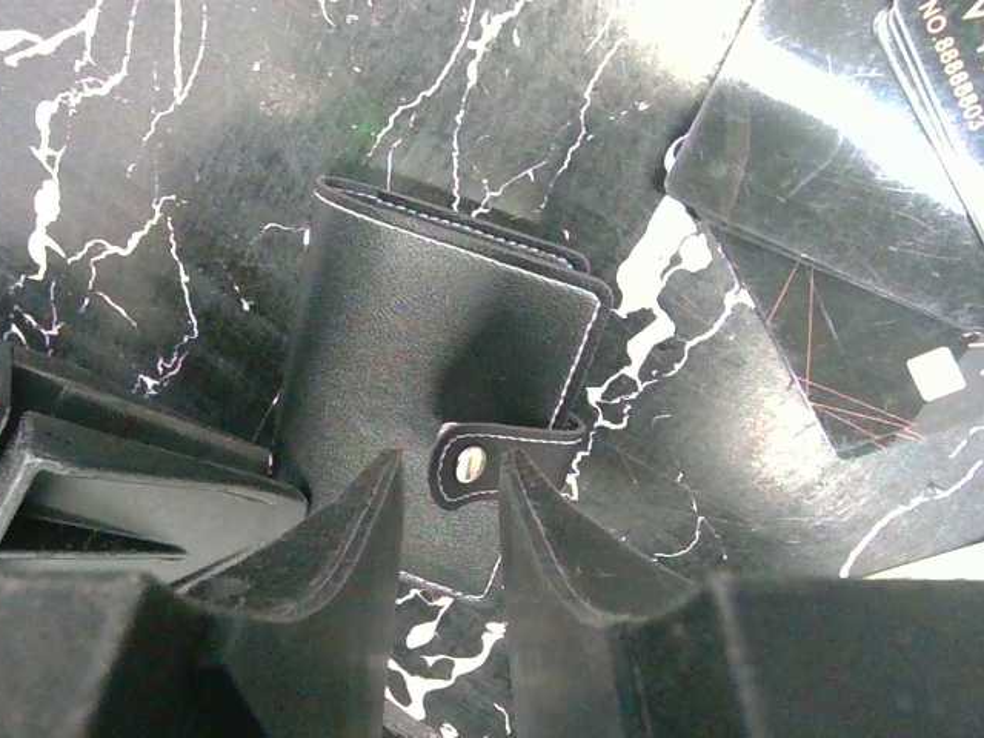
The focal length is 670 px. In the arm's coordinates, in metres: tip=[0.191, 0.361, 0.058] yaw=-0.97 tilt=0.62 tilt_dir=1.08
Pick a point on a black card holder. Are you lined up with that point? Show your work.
Black card holder: pixel (454, 311)
Going straight down, the gripper lands at: (468, 435)
Offset right in the image: about -0.007 m
Offset up in the image: about 0.028 m
Image right, in the arm's axes = (cos(yaw), sin(yaw)) = (cos(-0.97), sin(-0.97)) = (0.565, -0.825)
Image up, in the arm's axes = (-sin(yaw), cos(yaw)) = (0.825, 0.565)
Move = offset right * image right + offset up * image up = -0.007 * (0.565, -0.825) + 0.028 * (0.825, 0.565) = (0.019, 0.022) m
Goal = tip + move = (0.191, 0.361) + (0.019, 0.022) = (0.210, 0.383) m
Length of the move = sqrt(0.019^2 + 0.022^2) = 0.029 m
Lined up (within 0.02 m)? 0.029 >= 0.02, so no
